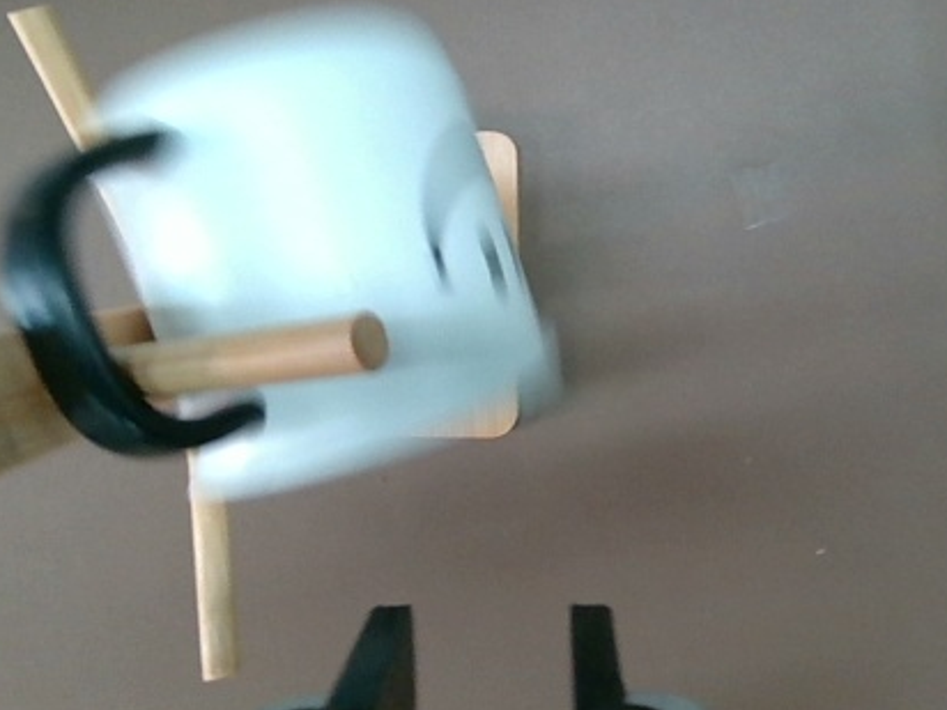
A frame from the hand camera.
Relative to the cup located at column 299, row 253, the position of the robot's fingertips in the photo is lower.
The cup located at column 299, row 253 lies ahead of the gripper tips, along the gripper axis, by 15mm.
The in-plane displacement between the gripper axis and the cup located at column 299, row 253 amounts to 38mm left and 74mm up.
